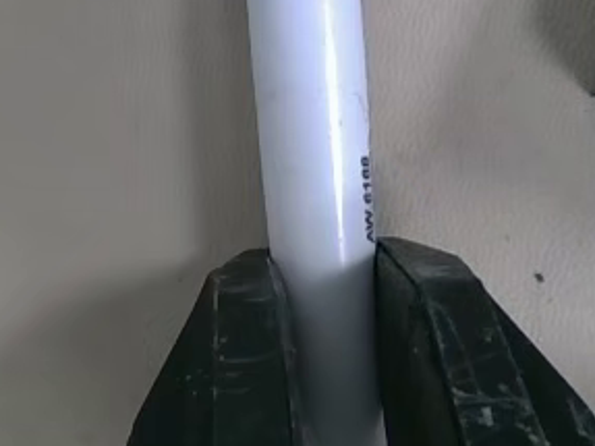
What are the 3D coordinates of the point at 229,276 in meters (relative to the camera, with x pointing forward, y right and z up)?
(0.090, -0.008, -0.006)

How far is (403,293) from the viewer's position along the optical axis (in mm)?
87

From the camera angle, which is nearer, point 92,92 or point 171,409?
point 171,409

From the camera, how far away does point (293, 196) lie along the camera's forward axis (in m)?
0.095

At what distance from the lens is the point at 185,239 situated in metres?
0.111

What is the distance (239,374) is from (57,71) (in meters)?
0.059

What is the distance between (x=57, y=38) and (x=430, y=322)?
0.066 metres

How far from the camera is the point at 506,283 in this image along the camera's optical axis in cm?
10.8

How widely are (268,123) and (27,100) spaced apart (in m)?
0.038

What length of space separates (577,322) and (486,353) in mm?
36

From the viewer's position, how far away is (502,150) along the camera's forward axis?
0.352 ft

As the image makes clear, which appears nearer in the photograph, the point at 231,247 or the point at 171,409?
the point at 171,409

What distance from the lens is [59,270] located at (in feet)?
0.368

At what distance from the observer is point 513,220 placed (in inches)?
4.21

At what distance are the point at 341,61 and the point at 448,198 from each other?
0.97 inches

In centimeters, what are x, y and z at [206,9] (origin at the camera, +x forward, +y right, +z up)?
(11.1, -1.3, 2.9)

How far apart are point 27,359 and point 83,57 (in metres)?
0.043

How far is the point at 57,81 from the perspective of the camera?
11.2 centimetres

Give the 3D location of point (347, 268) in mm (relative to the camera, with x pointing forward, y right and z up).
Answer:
(96, 6, -5)

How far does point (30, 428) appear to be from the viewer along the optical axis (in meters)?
0.112
